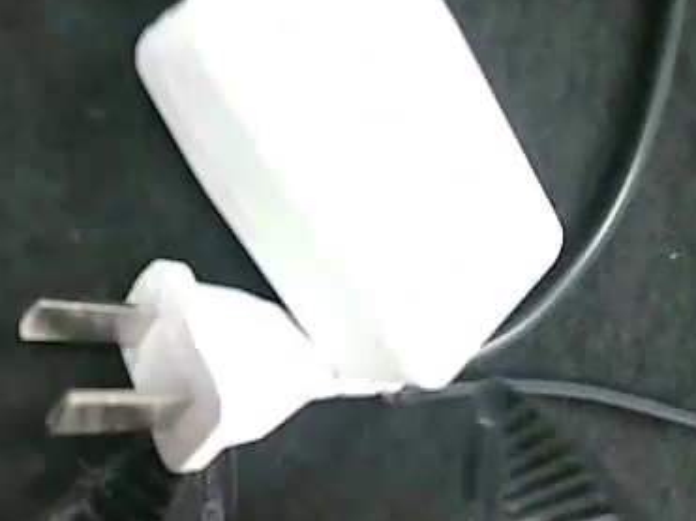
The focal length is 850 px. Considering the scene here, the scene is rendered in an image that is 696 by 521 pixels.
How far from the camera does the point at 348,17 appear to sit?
91 millimetres

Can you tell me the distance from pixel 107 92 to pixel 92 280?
0.076 ft

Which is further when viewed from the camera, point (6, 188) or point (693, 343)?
point (693, 343)

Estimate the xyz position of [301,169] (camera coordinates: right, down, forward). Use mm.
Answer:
(-5, -10, 92)

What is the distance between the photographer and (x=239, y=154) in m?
0.10

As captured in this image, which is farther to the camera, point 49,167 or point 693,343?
point 693,343

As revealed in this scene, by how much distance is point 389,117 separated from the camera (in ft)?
0.31

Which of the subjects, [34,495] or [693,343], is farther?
[693,343]

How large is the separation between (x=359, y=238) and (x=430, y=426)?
0.05 m

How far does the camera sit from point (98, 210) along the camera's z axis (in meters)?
0.10

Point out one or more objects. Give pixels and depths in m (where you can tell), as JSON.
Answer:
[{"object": "two-prong plug", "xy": [194, 368]}, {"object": "white block", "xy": [342, 152], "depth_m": 0.093}]

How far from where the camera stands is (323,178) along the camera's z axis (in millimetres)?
93

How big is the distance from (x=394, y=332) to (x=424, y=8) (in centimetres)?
3.6

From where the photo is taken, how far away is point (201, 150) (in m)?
0.10

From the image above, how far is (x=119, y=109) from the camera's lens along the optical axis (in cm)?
10.2

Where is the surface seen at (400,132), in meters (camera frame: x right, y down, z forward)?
(0.006, -0.014, 0.095)

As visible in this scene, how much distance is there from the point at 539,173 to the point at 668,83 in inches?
1.07

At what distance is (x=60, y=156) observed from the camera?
3.94 inches
